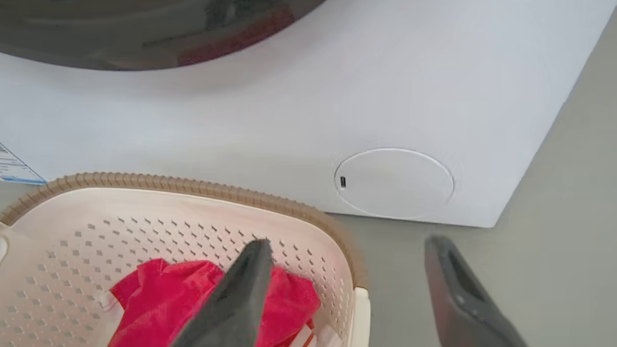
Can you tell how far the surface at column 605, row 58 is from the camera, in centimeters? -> Somewhere near 52.4 centimeters.
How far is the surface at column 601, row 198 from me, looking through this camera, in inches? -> Close to 16.1 inches.
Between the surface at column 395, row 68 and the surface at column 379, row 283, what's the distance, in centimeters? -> Around 23.2 centimeters.
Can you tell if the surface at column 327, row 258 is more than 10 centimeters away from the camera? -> yes
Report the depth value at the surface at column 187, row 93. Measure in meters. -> About 0.304 meters from the camera.
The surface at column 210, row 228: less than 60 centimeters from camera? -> yes
